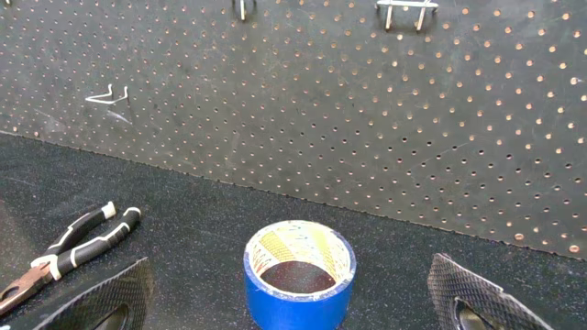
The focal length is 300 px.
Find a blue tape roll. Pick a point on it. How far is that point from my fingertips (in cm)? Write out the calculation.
Where the fingertips would meet: pixel (292, 260), depth ≈ 9.9 cm
Blue tape roll: pixel (284, 311), depth ≈ 21.4 cm
Forward = object depth - fingertip depth = 21.4 - 9.9 = 11.5 cm
Right of the fingertips ≈ -0.5 cm
Down from the fingertips ≈ 7.2 cm
Distance = √(forward² + right² + down²) = √(11.5² + (-0.5)² + 7.2²) = 13.6 cm
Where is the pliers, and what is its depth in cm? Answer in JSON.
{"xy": [64, 256], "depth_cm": 28.1}
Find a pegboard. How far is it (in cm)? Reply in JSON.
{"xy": [404, 124], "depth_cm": 32.4}
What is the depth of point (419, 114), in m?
0.315
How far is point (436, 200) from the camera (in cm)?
34.7
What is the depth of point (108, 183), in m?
0.414
